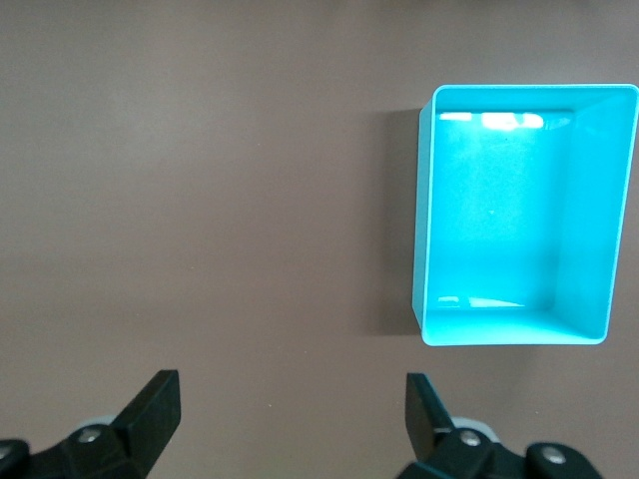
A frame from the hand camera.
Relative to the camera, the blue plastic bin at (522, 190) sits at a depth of 559 mm.
